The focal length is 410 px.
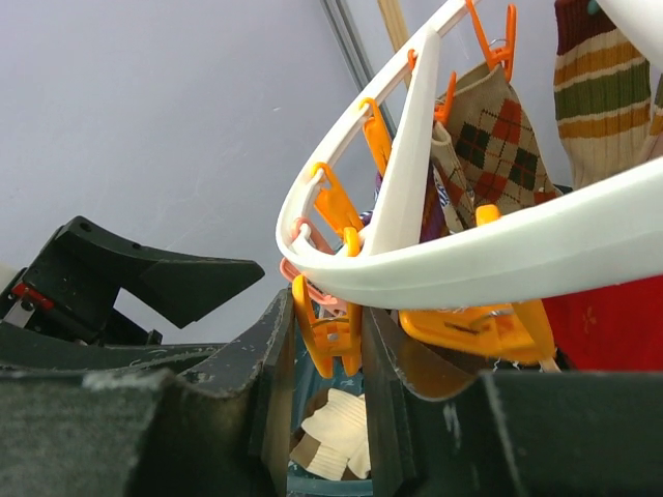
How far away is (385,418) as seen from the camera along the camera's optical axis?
7.4 cm

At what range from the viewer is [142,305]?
67.7cm

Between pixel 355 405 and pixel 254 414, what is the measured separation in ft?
1.678

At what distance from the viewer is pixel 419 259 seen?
0.109 m

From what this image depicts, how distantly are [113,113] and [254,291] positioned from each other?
0.389 m

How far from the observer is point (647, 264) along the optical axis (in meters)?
0.084

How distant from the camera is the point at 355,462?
0.477 metres

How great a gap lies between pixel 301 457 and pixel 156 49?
603 millimetres

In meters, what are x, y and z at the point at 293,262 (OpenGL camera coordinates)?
(-0.016, -0.004, -0.151)

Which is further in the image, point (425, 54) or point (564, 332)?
point (564, 332)

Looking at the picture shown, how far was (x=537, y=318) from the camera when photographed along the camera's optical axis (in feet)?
0.463

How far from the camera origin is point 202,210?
2.263ft

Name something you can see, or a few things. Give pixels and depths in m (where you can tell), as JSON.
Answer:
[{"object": "orange clip", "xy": [328, 335], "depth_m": 0.147}, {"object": "argyle sock", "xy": [496, 136]}]

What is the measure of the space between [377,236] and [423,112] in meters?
0.091

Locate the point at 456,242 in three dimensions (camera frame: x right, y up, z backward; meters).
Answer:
(0.030, 0.003, -0.102)

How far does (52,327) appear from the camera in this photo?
217 mm

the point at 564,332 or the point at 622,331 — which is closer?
the point at 622,331
